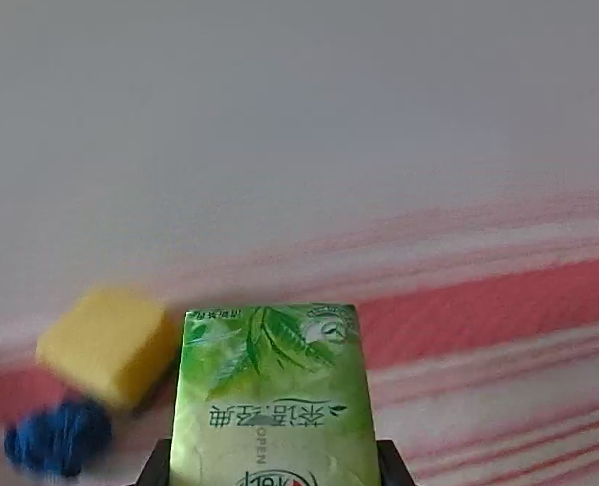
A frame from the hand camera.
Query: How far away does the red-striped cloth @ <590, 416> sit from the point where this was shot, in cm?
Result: 15.6 cm.
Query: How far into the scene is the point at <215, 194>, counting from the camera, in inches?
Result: 10.0 in.
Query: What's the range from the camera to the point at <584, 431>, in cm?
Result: 15.0 cm.
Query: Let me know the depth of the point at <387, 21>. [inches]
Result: 8.2 in.
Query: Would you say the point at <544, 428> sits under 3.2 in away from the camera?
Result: Nope.
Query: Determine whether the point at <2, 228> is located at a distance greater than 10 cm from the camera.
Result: Yep.
